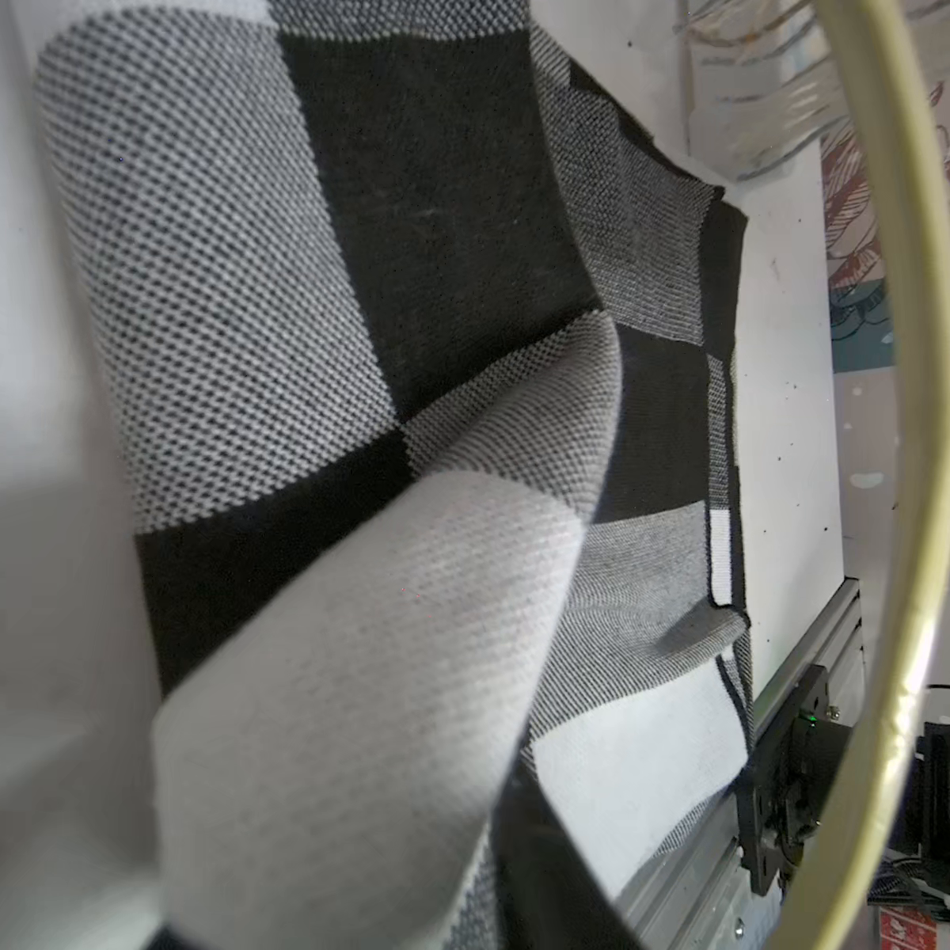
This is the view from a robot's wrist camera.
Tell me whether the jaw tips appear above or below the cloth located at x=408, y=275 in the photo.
below

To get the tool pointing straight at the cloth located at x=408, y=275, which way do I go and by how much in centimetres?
right 0.1 / up 7.0

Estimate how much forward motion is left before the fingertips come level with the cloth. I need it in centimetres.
5.6

